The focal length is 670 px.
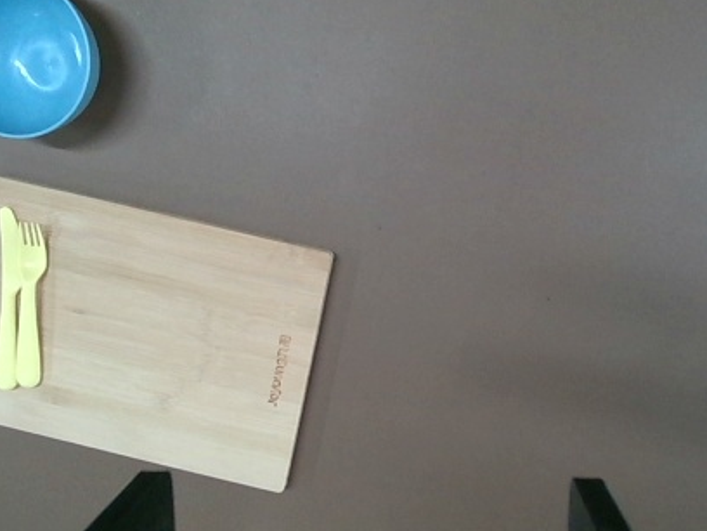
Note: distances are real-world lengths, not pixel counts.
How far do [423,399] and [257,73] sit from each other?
33.8 centimetres

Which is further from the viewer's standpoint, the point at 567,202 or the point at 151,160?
the point at 151,160

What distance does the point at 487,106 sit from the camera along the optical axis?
1.937 feet

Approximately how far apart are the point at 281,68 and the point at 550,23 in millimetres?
242

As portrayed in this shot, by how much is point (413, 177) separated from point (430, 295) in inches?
4.32

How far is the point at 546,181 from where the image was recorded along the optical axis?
0.59m

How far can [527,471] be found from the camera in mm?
634

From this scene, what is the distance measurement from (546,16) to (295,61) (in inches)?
8.89

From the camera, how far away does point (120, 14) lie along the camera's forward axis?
62.2 centimetres

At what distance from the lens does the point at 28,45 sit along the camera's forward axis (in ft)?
2.03

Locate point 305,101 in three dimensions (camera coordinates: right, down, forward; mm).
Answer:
(-42, -148, 611)

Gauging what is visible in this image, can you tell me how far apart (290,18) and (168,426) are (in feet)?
1.30

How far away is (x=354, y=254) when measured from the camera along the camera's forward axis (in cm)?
62.5

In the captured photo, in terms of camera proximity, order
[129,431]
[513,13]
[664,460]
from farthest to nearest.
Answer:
[129,431] > [664,460] > [513,13]

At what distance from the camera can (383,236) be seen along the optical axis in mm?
619

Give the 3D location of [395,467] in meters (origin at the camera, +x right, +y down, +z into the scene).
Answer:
(0.042, 0.195, 0.650)

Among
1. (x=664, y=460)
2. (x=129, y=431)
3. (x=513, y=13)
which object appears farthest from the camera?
(x=129, y=431)

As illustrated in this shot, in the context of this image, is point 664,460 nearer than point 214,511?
Yes

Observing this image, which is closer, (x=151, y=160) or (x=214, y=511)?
(x=151, y=160)

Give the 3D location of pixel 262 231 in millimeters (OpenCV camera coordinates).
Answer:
(-83, -31, 632)

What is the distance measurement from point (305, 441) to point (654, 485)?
337mm

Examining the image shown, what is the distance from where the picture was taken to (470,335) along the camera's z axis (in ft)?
2.04

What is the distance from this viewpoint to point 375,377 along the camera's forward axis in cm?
63.9
